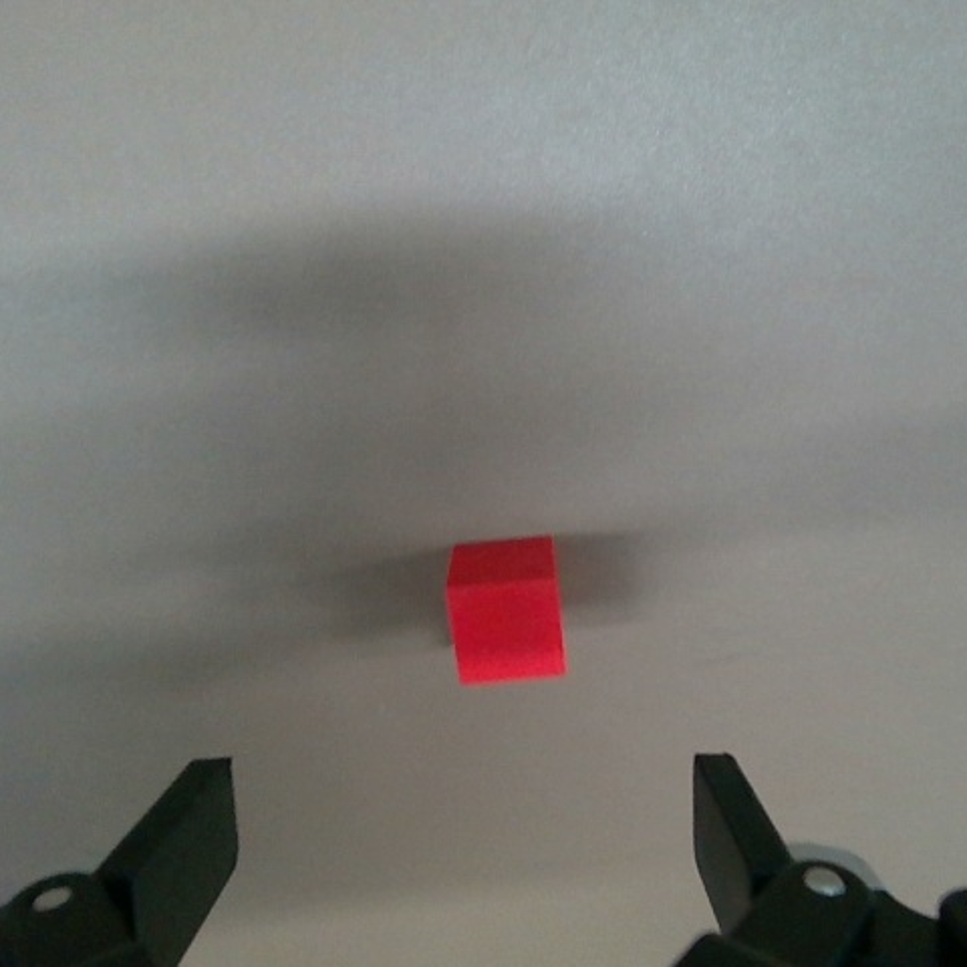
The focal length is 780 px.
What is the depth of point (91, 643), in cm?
28.4
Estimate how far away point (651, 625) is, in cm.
28.2
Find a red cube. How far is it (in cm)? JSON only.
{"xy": [508, 607], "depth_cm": 24.5}
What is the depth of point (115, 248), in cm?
23.9
